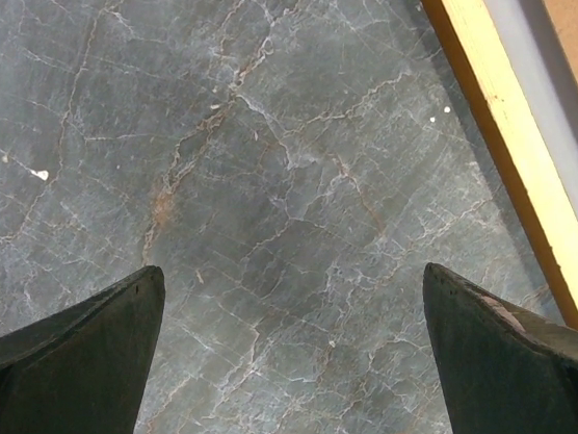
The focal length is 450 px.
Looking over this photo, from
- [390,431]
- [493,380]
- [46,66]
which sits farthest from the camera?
[390,431]

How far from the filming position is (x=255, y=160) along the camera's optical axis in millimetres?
203

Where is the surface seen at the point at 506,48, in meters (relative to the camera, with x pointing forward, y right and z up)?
(0.191, 0.094, 0.073)

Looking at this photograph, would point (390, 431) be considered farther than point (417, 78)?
Yes

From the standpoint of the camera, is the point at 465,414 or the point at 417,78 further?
the point at 417,78

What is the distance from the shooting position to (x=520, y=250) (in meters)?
0.21

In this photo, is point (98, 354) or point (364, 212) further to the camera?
point (364, 212)

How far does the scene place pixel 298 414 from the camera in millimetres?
228

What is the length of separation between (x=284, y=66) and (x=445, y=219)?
10.0cm

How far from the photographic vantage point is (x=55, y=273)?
21.4 cm

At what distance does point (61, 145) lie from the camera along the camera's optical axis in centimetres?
20.2

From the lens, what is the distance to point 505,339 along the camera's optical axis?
0.09 meters

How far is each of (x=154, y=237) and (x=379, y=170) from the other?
10.8 cm

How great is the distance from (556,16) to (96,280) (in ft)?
0.76

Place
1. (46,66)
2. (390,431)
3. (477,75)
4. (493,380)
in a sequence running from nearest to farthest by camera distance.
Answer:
1. (493,380)
2. (477,75)
3. (46,66)
4. (390,431)

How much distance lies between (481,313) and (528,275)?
5.19 inches

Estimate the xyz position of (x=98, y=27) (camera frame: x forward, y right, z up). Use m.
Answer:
(0.192, -0.081, 0.081)

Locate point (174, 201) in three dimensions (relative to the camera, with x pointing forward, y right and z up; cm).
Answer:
(20.7, -5.2, 0.7)

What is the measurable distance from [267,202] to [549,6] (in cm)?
14.2

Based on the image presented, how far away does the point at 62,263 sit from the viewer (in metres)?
0.21

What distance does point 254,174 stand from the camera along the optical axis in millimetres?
204

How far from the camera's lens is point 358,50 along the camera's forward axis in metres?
0.19

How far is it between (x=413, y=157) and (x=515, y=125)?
1.70 inches
